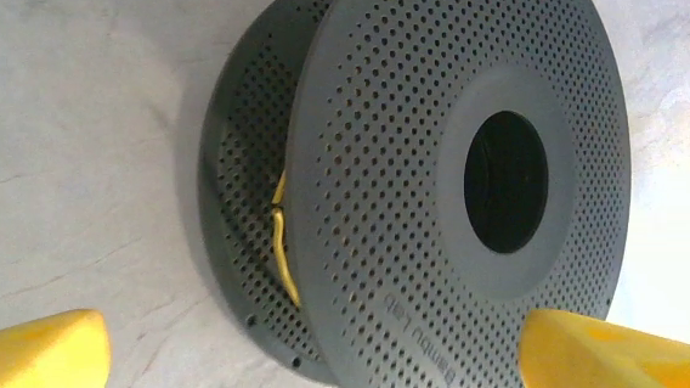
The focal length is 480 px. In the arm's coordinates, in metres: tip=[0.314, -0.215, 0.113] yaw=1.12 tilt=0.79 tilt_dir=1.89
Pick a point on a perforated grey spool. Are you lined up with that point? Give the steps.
Perforated grey spool: at (245, 127)
Where the gripper would land if it went straight down: (155, 269)
Offset right in the picture ~ 0.032 m
Offset up in the picture ~ 0.052 m
Picture right, in the arm's axes = (cos(yaw), sin(yaw)) = (cos(1.12), sin(1.12)) = (0.436, 0.900)
Picture up, in the arm's axes = (-sin(yaw), cos(yaw)) = (-0.900, 0.436)
Move = offset right * picture right + offset up * picture up = 0.032 * (0.436, 0.900) + 0.052 * (-0.900, 0.436) = (-0.033, 0.051) m
Goal = tip + move = (0.314, -0.215) + (-0.033, 0.051) = (0.281, -0.164) m
Distance to move = sqrt((-0.033)**2 + 0.051**2) = 0.061 m
Lined up (within 0.02 m)? 0.061 >= 0.02, so no
